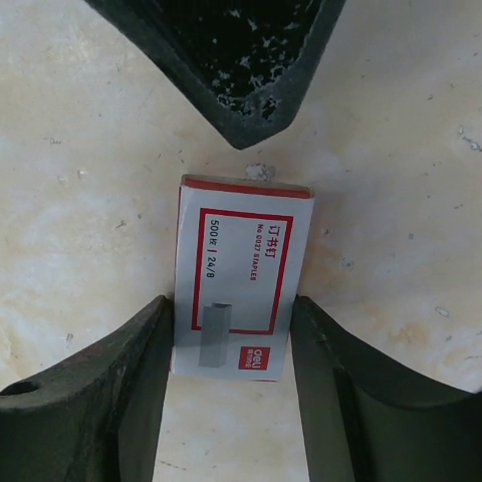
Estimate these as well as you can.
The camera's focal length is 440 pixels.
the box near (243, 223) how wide ~1.5 in
